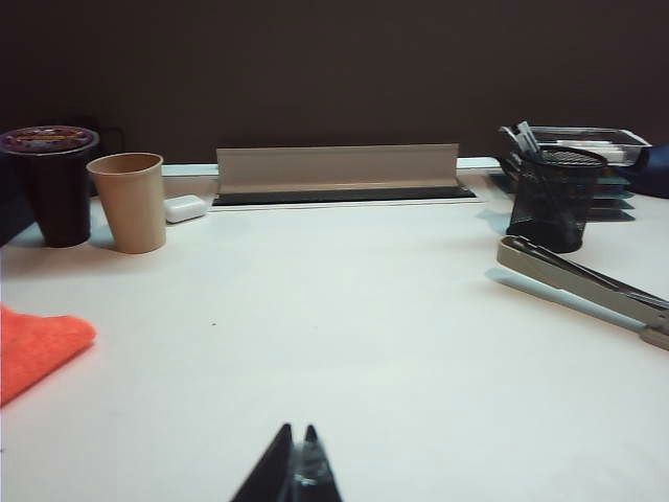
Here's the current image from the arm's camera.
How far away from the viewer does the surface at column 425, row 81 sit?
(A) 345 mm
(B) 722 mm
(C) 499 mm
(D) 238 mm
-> B
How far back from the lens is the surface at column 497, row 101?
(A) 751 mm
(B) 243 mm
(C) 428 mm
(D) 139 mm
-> A
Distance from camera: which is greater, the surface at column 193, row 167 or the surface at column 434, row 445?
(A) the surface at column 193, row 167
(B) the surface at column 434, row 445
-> A
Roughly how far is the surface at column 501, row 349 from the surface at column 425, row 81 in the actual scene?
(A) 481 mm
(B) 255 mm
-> A
